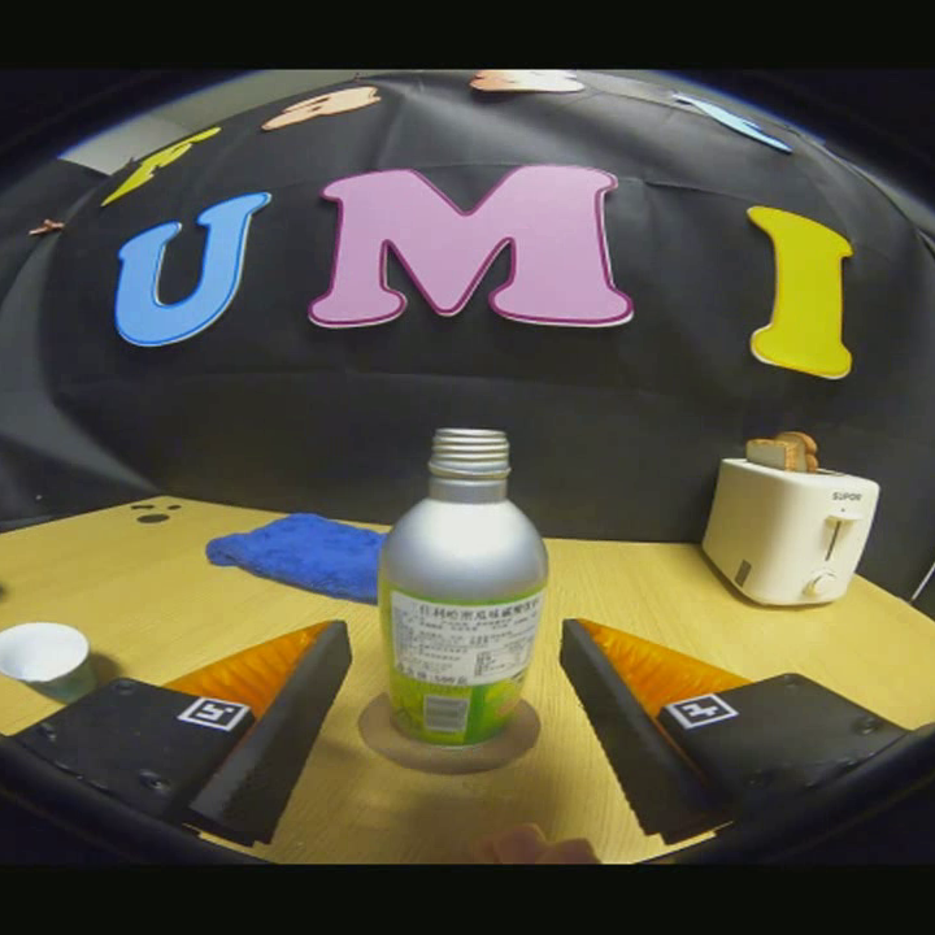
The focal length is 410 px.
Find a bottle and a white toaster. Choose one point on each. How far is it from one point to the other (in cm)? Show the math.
Bottle: at (462, 591), depth ≈ 13.1 cm
White toaster: at (787, 527), depth ≈ 28.8 cm
Gap across the image ≈ 30.2 cm
Depth gap = 28.8 - 13.1 = 15.7 cm
Straight-line distance = √(gap across the image² + depth gap²) = √(30.2² + 15.7²) = 34.0 cm
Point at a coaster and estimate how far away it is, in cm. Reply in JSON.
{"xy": [452, 759], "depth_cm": 17.0}
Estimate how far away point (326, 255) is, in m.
0.434
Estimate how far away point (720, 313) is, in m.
0.381
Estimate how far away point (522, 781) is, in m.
0.156
